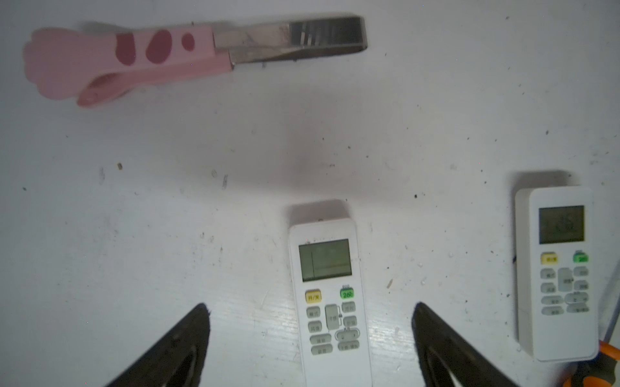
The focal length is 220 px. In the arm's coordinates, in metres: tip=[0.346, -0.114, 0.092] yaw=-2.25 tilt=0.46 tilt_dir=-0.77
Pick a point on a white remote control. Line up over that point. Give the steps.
White remote control: at (325, 270)
Where the gripper would land: (302, 259)
Error right in the picture ≈ 0.018 m
Error up in the picture ≈ -0.008 m
Picture right, in the arm's axes = (cos(yaw), sin(yaw)) = (cos(-2.25), sin(-2.25)) = (-0.628, -0.778)
Picture up, in the arm's axes = (-sin(yaw), cos(yaw)) = (0.778, -0.628)
Move = error right × picture right + error up × picture up = 0.018 × (-0.628, -0.778) + (-0.008) × (0.778, -0.628) = (-0.018, -0.009) m
New position = tip + move = (0.346, -0.114) + (-0.018, -0.009) = (0.328, -0.123) m
Distance to move = √((-0.018)² + (-0.009)²) = 0.02012 m
Lined up to begin with (within 0.02 m)? 0.02012 ≥ 0.02, so no
